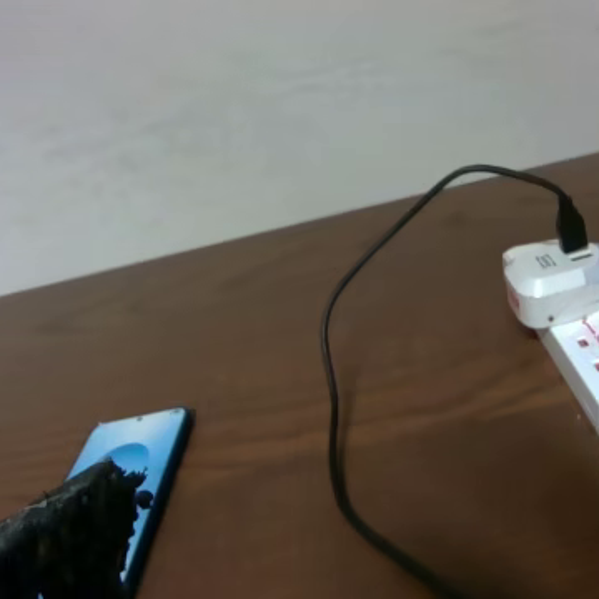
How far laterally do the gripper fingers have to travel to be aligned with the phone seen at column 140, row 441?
left by 15 cm
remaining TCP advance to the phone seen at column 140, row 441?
20 cm
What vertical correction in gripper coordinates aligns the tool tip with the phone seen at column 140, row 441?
down by 16 cm
